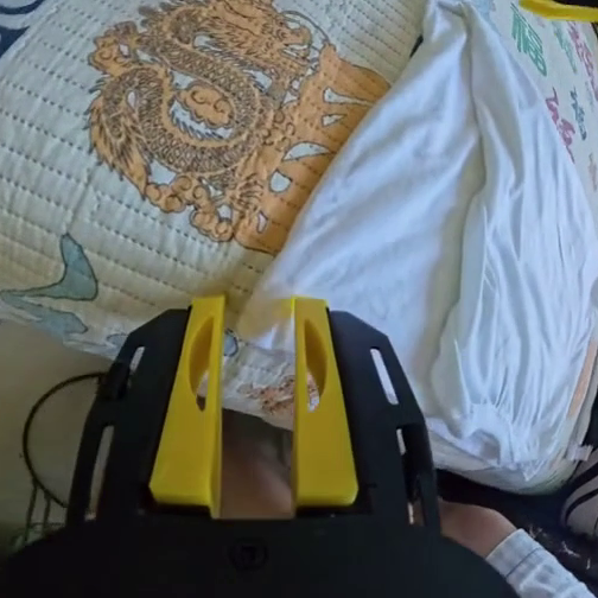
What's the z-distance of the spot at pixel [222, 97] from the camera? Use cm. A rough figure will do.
14

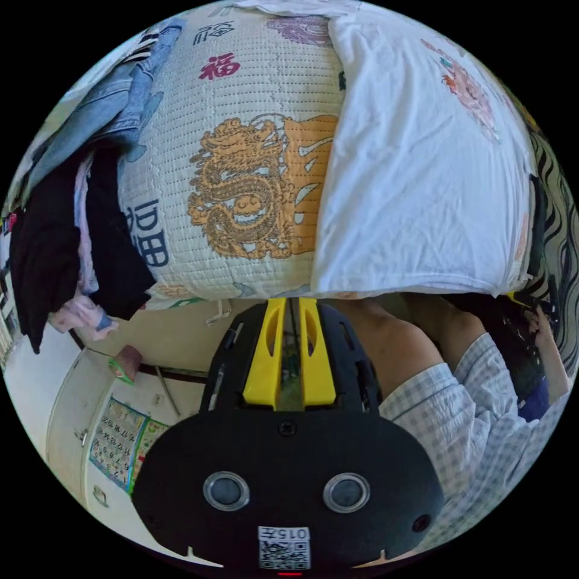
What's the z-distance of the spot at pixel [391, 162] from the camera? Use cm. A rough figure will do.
12

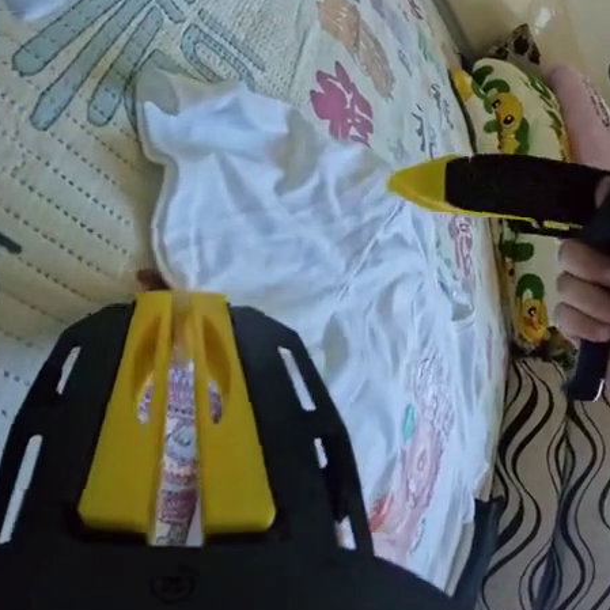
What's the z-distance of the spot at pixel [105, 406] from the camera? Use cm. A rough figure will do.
7

